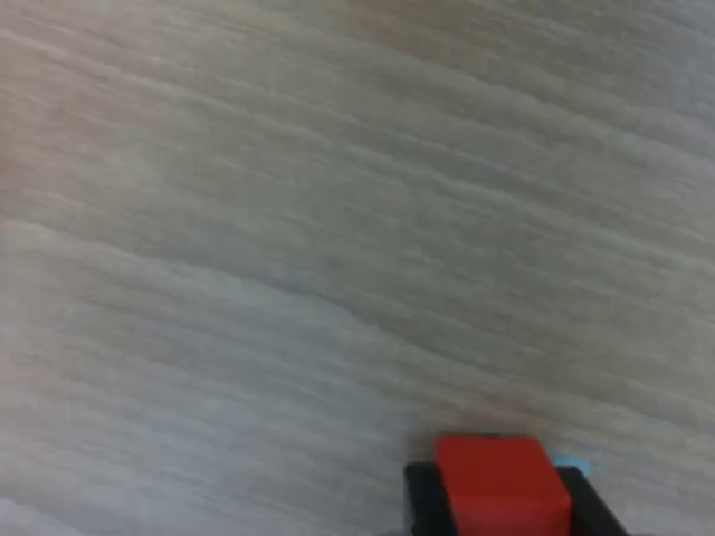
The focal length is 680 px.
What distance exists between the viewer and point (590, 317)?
15.9 centimetres

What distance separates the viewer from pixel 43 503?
0.188 metres

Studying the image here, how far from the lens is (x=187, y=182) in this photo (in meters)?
0.160

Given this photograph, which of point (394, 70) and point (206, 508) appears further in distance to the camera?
point (206, 508)

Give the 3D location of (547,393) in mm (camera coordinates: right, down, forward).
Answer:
(46, 30, 165)

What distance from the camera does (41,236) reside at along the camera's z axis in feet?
0.547

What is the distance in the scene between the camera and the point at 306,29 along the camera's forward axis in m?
0.148

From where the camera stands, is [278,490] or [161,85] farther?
[278,490]

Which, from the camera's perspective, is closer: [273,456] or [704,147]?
[704,147]

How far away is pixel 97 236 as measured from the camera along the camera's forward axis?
16.5 cm

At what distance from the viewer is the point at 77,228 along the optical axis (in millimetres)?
165

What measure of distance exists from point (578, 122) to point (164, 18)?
9.2 centimetres

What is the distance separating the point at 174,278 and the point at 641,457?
0.121 metres

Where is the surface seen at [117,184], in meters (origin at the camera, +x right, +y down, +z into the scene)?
(-0.056, -0.020, 0.161)

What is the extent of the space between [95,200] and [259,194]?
0.130ft

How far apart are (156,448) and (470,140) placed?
0.112 metres

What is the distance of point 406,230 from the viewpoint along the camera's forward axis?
0.517 ft

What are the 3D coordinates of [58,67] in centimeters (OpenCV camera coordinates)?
(-6.7, -4.6, 15.5)

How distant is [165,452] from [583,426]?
0.106 m

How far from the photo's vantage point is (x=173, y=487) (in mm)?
182

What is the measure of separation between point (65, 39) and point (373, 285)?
89mm
